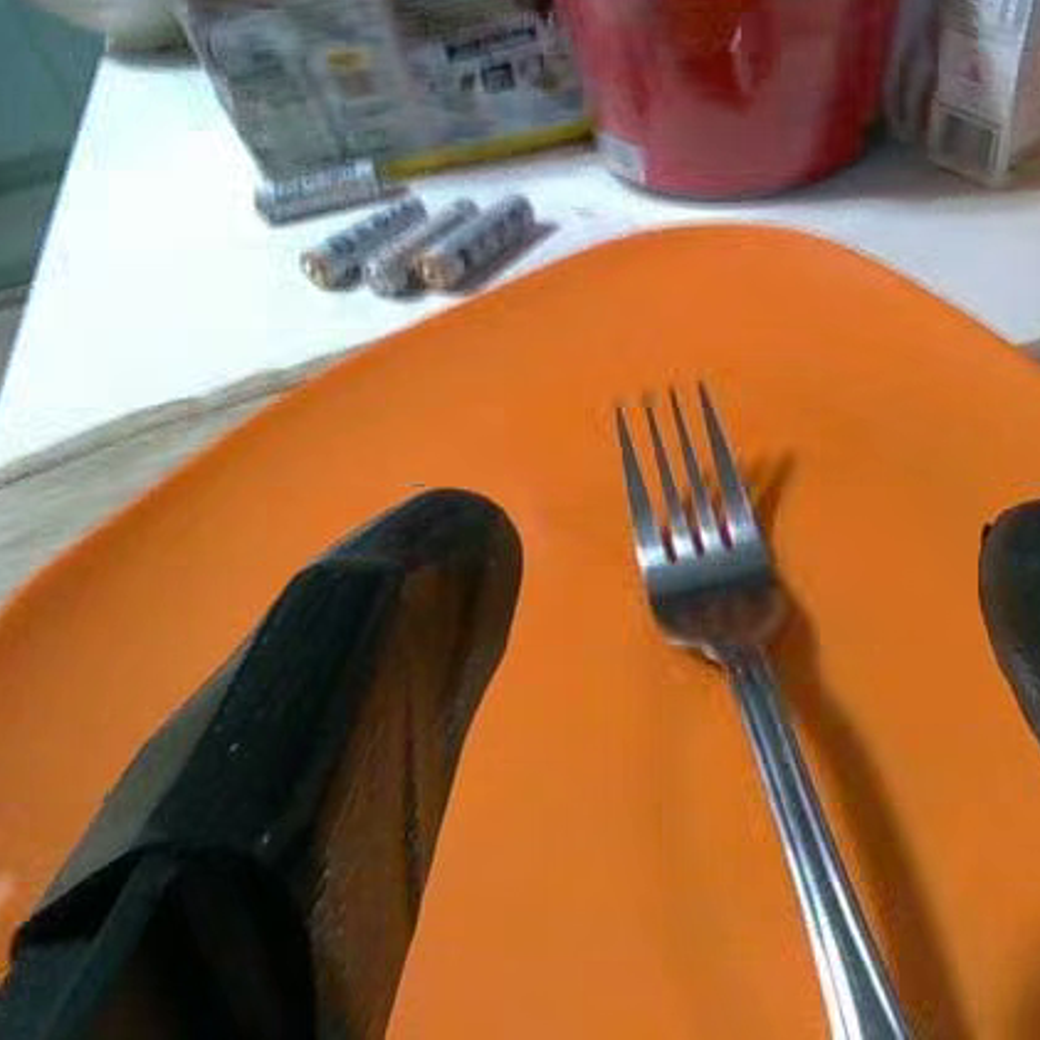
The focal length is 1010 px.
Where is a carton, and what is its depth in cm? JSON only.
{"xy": [1031, 3], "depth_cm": 27.2}
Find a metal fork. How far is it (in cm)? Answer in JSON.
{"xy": [722, 596], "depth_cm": 18.5}
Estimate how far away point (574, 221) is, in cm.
34.0
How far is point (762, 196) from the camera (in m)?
0.33
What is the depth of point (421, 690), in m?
0.08
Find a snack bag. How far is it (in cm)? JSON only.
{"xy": [366, 3], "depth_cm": 33.1}
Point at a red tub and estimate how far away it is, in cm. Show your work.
Location: (722, 28)
Endpoints: (578, 59), (893, 36)
Span in the image = √((893 - 578)² + (59 - 36)²) = 316 px
True span ≈ 9.9 cm
Distance from the camera = focal length · true span / span in the image = 1010 · 9.9 / 316 = 31.6 cm
